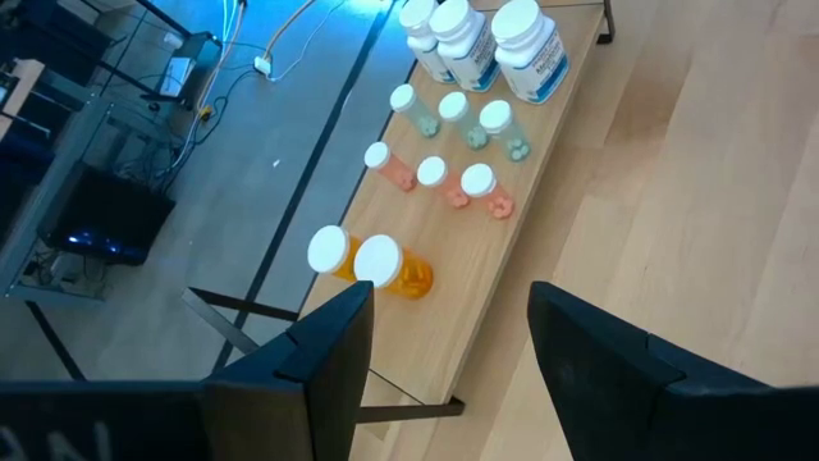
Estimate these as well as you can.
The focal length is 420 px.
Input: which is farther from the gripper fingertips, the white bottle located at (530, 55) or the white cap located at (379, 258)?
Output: white bottle
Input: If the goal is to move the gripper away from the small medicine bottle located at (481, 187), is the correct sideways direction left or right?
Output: left
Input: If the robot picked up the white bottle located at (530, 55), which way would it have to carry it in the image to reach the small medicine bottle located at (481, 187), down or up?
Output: down
